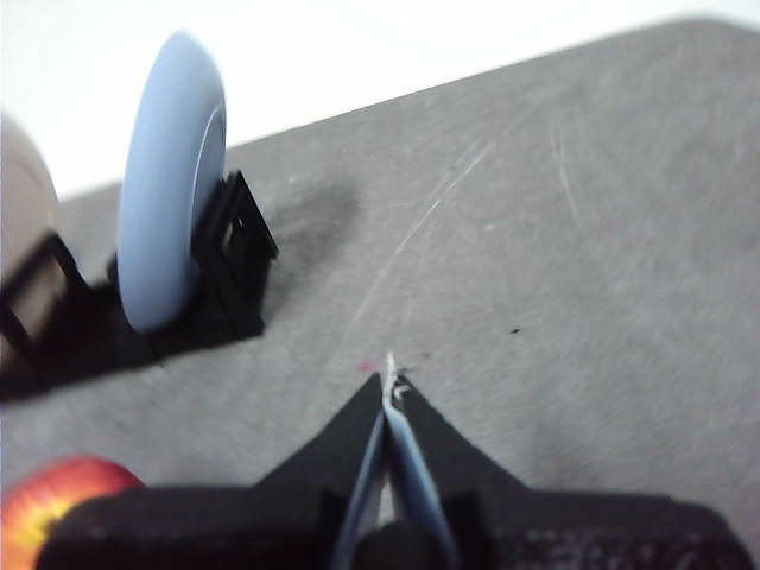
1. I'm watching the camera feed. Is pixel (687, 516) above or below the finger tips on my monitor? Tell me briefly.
Pixel (687, 516) appears below the finger tips in the image.
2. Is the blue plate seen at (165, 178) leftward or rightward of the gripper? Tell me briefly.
My answer: left.
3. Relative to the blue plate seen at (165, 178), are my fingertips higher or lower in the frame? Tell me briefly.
The fingertips are lower in the frame.
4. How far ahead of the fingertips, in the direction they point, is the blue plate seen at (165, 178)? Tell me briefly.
183 mm forward.
